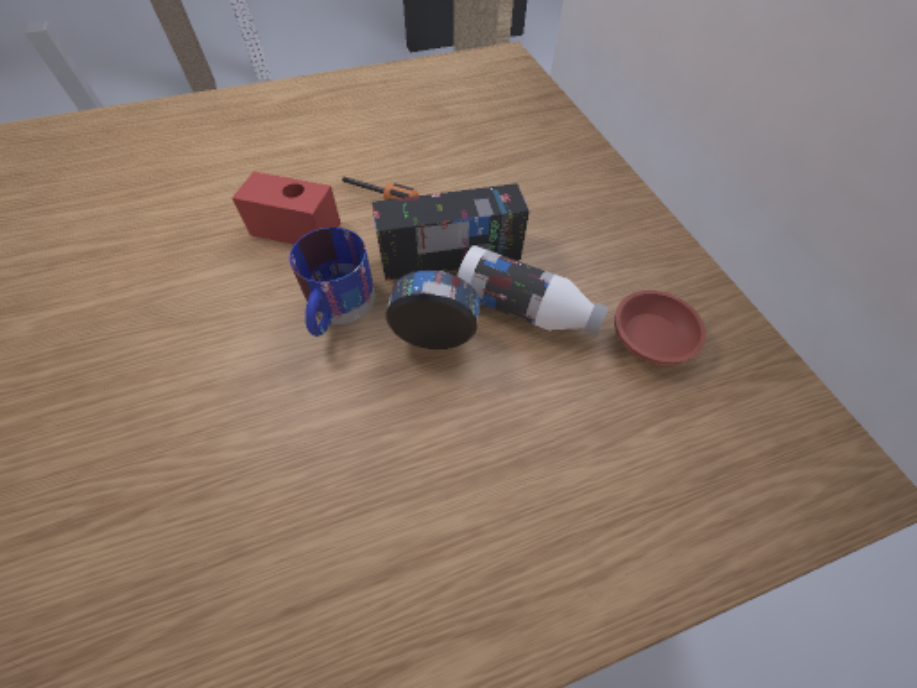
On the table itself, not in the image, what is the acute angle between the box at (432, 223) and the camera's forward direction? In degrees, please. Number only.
77
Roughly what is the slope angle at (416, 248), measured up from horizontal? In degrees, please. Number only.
90
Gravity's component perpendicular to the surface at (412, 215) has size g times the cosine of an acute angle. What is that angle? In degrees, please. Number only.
1
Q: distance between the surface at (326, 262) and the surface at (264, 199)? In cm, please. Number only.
9.8
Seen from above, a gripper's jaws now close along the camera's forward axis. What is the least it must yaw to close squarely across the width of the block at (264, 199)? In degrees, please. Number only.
15
